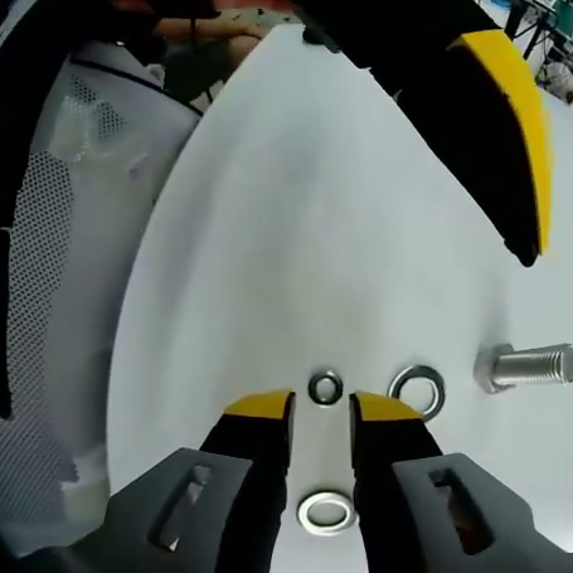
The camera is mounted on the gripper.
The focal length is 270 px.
[INFO] width (the small washer at (325,385)): 0.7 in
[INFO] the upright steel bolt at (525,368) range from camera: 3.6 in
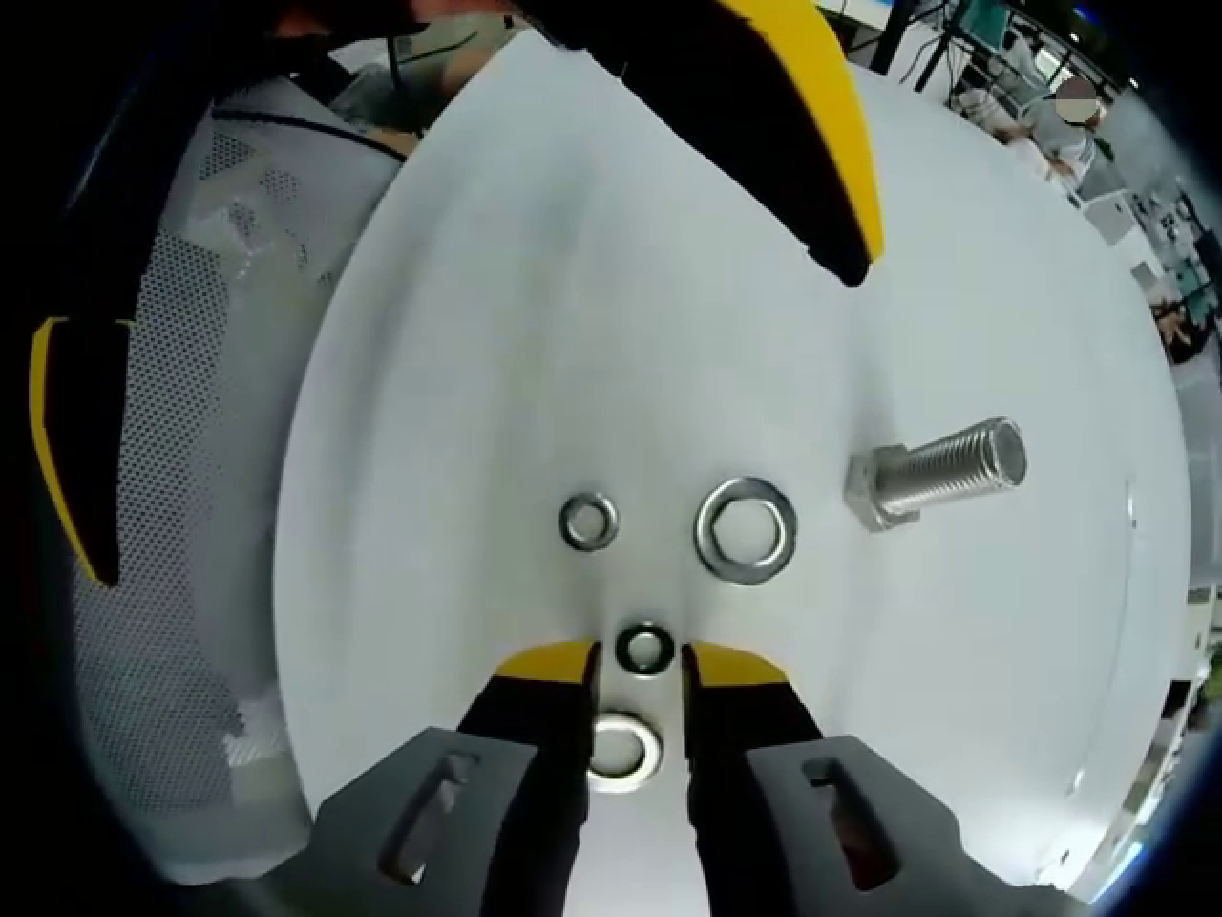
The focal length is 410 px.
[INFO] width (the small silver washer at (589,520)): 0.7 in
[INFO] the small silver washer at (589,520) range from camera: 5.1 in
